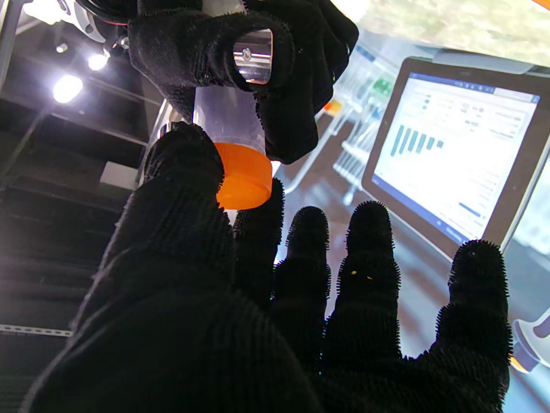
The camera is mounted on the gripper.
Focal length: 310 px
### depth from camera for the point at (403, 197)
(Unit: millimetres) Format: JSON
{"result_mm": 733}

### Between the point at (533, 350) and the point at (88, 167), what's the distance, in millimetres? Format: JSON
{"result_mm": 4614}

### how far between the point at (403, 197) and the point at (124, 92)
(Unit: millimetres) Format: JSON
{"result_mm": 4364}

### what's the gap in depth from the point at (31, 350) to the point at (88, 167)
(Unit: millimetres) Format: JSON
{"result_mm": 2037}

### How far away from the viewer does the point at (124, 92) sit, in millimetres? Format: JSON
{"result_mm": 4141}

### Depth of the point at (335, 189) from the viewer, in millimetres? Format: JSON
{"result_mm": 910}

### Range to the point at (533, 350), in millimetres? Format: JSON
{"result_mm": 479}

